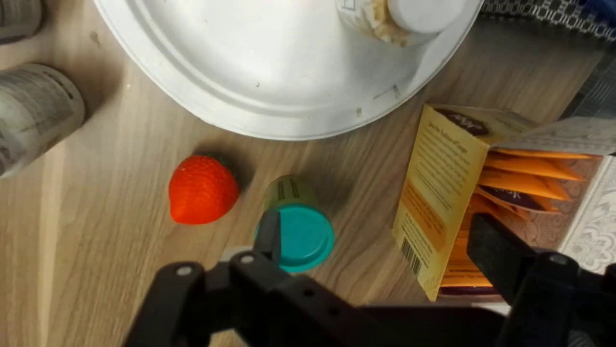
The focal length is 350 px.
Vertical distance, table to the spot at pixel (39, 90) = 3.3 centimetres.
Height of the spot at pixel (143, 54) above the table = 2.1 centimetres.
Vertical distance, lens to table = 23.2 centimetres.
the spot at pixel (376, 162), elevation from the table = 0.0 centimetres.
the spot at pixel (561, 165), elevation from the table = 7.4 centimetres.
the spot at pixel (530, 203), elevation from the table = 7.4 centimetres.
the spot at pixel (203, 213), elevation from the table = 4.3 centimetres.
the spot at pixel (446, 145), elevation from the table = 4.4 centimetres.
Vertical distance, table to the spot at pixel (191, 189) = 4.0 centimetres.
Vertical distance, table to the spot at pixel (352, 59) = 0.0 centimetres.
